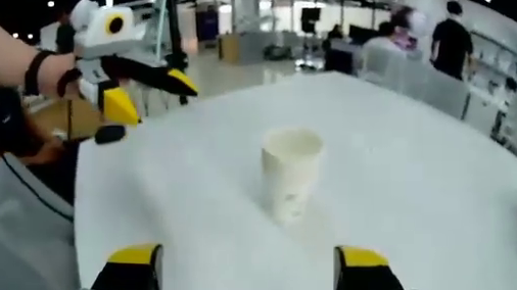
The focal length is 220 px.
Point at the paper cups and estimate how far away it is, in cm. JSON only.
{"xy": [291, 172], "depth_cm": 22.9}
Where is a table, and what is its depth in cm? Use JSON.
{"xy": [419, 210], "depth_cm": 26.2}
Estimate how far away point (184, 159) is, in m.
0.411
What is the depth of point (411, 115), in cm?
58.4
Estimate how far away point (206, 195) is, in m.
0.327
